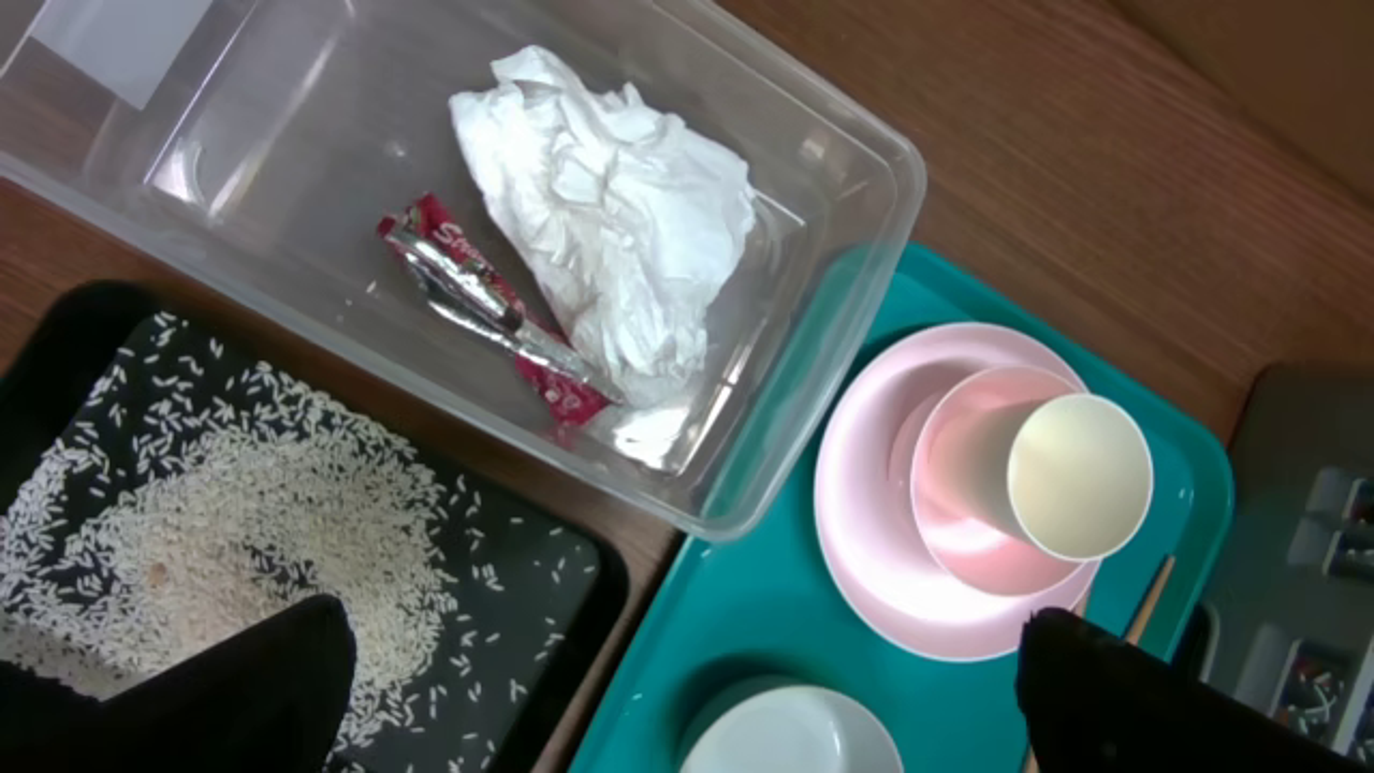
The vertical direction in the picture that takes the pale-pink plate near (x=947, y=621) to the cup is up.
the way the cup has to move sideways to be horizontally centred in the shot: left.
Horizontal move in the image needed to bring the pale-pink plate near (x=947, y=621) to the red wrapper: left.
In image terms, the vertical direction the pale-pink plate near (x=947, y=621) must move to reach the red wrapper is up.
